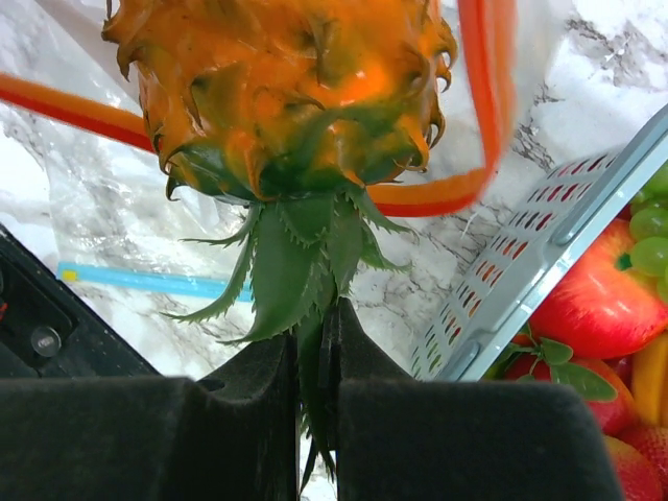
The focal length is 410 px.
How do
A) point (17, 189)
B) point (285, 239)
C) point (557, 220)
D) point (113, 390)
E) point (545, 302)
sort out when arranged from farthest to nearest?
point (17, 189), point (545, 302), point (557, 220), point (285, 239), point (113, 390)

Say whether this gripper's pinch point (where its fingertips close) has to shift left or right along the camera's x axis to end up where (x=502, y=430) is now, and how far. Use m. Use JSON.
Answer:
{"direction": "right", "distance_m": 0.020}

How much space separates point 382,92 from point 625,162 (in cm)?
13.9

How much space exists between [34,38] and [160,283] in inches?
9.38

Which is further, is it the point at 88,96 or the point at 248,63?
the point at 88,96

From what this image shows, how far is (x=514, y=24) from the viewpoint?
0.314m

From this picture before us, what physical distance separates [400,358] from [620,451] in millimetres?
187

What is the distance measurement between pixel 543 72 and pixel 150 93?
1.064ft

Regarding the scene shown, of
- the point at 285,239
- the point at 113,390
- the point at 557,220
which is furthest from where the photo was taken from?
the point at 557,220

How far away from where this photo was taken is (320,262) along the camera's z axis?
0.359ft

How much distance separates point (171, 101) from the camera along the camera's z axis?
8.8cm

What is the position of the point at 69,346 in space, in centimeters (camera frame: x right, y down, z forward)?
(-25.9, 9.1, 39.5)

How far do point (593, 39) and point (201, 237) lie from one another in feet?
1.169

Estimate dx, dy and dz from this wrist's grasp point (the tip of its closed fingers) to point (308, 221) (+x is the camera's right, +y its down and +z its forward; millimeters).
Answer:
(0, -26, -43)

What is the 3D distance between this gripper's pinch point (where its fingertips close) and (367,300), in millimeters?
216

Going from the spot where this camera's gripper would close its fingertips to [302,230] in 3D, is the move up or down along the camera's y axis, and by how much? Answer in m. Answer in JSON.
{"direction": "up", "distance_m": 0.024}

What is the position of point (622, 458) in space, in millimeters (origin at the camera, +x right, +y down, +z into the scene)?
(138, 99, 195)

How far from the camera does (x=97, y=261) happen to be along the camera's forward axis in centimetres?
38.0

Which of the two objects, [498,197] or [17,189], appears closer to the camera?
[498,197]

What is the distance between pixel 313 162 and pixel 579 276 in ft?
0.559

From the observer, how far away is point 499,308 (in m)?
0.193

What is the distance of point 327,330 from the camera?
0.107 metres

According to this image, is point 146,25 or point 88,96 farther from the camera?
point 88,96

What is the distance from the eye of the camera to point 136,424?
0.105 feet

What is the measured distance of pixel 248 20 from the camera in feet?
0.263

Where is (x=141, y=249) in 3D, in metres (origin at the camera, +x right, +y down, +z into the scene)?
(-0.178, -0.002, 0.374)

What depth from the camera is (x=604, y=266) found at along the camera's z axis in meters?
0.200
